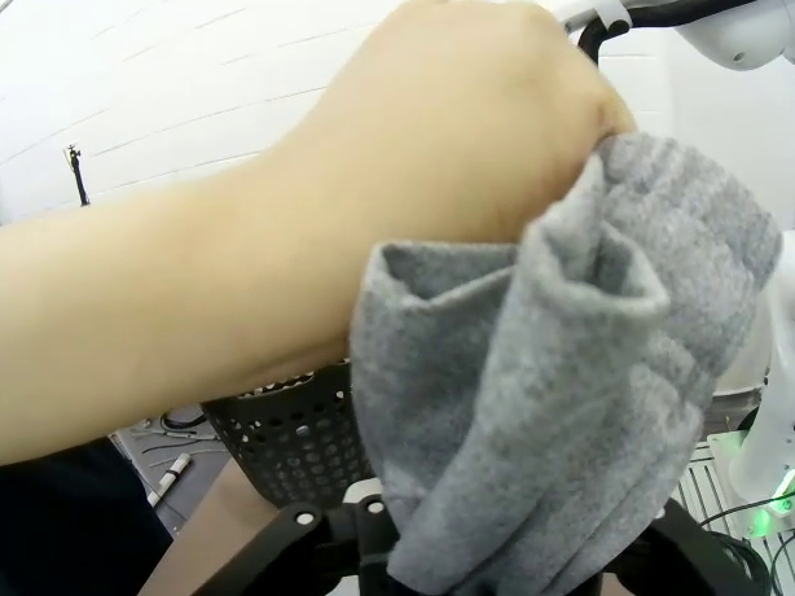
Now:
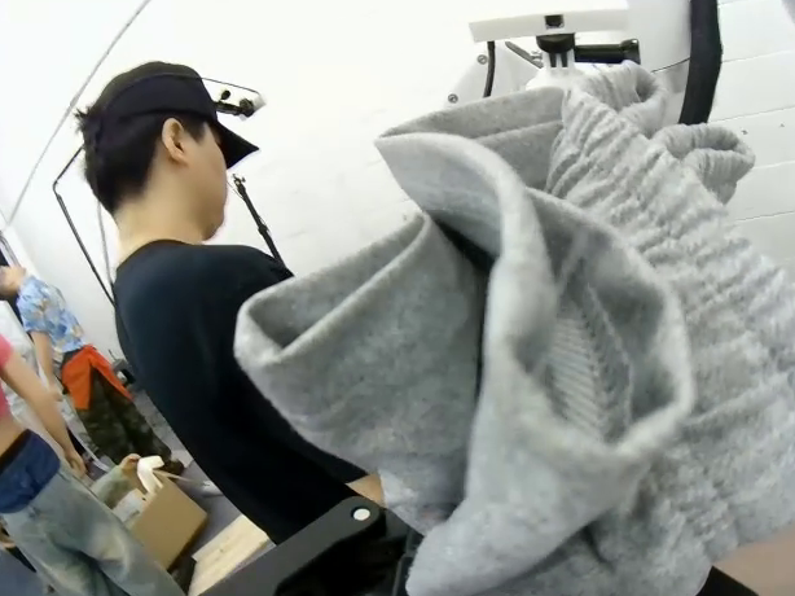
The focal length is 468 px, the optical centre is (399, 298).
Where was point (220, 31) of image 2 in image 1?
[103, 5]
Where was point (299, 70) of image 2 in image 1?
[159, 57]
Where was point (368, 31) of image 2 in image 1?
[229, 30]
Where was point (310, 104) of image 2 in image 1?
[160, 92]
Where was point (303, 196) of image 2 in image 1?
[135, 185]
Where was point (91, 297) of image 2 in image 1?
out of view
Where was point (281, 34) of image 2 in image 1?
[153, 18]
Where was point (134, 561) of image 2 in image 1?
out of view
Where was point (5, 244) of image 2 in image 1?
out of view
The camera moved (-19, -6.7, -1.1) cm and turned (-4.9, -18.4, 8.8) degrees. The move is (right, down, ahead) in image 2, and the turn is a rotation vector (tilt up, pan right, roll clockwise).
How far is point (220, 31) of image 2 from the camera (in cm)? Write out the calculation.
In image 1: (103, 5)
Lens distortion: too large to triangulate
Estimated depth ≈ 171.8 cm
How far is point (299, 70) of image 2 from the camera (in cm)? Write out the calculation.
In image 1: (159, 57)
Lens distortion: too large to triangulate
Estimated depth ≈ 171.8 cm
